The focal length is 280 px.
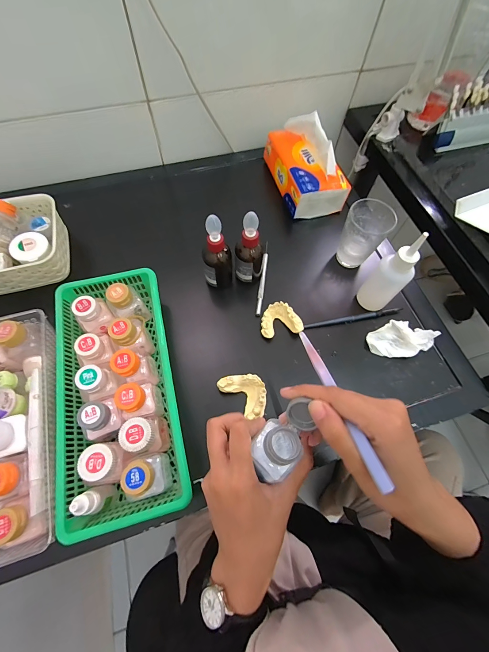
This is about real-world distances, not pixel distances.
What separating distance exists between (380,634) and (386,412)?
152mm

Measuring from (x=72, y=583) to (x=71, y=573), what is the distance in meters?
0.02

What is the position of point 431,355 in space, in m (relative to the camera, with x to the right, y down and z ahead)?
(0.279, 0.044, 0.423)

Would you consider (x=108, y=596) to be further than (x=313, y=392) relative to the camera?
Yes

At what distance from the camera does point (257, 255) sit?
1.373 ft

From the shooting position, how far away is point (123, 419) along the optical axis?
0.34 m

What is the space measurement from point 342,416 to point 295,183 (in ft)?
1.35

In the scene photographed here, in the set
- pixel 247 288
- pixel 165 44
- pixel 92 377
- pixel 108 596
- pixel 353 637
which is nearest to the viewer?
pixel 353 637

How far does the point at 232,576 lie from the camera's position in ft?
0.79

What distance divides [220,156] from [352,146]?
0.971ft

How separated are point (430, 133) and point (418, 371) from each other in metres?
0.44

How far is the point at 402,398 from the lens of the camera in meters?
0.40

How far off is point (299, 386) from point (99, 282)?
12.68 inches

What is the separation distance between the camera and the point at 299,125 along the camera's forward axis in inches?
19.52

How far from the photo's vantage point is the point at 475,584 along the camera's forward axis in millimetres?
217

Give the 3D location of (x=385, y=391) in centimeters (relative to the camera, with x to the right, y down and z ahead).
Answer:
(20.1, 9.3, 40.4)

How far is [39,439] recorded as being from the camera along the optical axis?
305mm

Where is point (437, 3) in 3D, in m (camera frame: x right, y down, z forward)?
(0.275, -0.458, 0.403)

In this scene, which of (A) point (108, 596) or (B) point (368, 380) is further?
(A) point (108, 596)

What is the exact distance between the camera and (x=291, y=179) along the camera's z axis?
0.49 m

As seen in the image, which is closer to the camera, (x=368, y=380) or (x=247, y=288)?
(x=368, y=380)

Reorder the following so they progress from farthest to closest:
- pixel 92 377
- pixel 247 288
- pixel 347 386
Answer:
pixel 247 288 > pixel 347 386 > pixel 92 377

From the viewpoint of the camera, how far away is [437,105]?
0.52 m
